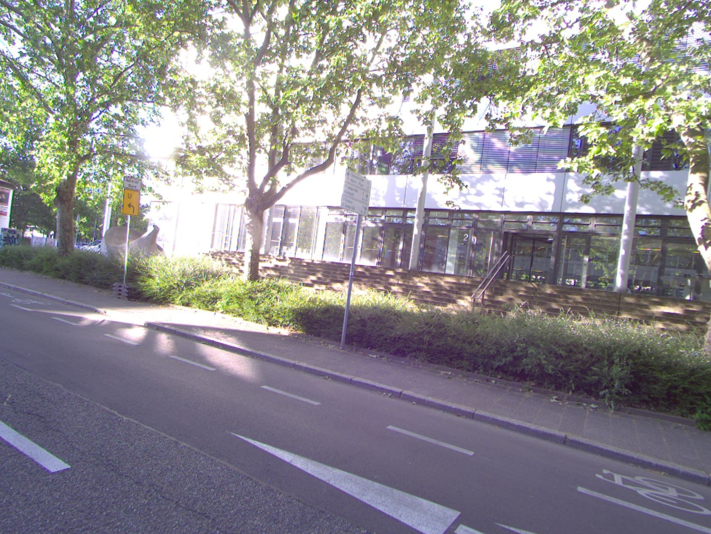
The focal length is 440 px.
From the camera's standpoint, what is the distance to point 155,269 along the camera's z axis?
13.0 metres

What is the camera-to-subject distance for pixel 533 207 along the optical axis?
1997cm

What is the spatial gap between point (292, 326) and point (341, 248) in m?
16.7

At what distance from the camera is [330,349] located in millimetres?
9143

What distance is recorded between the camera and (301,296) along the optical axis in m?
10.7

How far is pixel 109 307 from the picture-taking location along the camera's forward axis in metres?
11.3

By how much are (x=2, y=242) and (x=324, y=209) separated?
16.2m

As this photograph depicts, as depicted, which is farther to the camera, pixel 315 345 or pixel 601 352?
pixel 315 345

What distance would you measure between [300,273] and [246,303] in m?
8.53

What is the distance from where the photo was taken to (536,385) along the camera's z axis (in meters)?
7.54

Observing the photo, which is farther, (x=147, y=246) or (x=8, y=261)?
(x=8, y=261)

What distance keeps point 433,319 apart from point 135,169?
52.3 ft

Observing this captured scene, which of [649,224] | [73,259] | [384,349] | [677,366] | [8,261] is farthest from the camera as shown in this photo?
[649,224]

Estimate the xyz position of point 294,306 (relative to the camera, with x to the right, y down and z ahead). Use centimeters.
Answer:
(-145, 92, 1036)

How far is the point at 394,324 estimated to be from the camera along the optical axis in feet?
31.2

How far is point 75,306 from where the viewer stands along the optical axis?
11.2 meters

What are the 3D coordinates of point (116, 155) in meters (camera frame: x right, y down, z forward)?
(-9.98, -4.45, 18.17)

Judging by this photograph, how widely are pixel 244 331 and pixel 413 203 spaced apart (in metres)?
14.8

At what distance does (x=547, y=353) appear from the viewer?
290 inches

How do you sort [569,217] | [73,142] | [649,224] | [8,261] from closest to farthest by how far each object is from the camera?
[73,142]
[8,261]
[649,224]
[569,217]

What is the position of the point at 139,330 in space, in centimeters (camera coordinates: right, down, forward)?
(-455, 128, 909)

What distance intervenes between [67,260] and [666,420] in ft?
61.9

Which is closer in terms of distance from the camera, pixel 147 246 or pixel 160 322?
pixel 160 322
